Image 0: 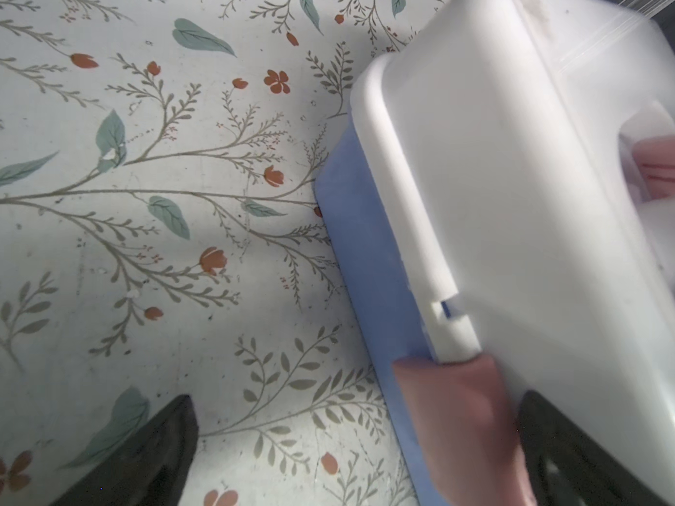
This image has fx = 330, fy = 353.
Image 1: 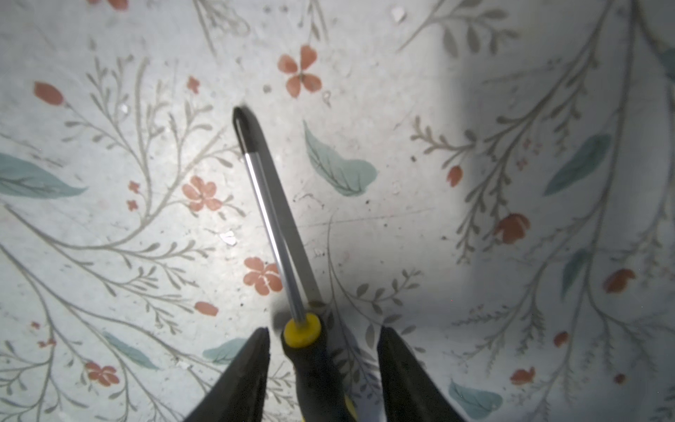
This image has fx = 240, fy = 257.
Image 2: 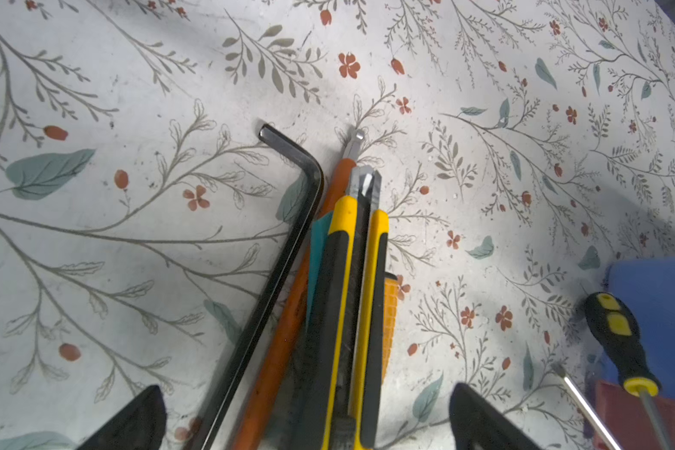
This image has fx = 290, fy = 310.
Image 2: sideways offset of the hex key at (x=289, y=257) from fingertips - 7 millimeters to the left
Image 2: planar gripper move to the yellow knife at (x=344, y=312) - 18 millimeters to the right, 0 millimeters up
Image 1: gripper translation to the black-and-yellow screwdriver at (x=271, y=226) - 18 millimeters to the left, 44 millimeters up, 10 millimeters forward
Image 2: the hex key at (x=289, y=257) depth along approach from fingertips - 73 millimeters
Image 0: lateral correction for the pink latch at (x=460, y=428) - 34 millimeters to the right
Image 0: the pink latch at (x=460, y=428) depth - 106 millimeters
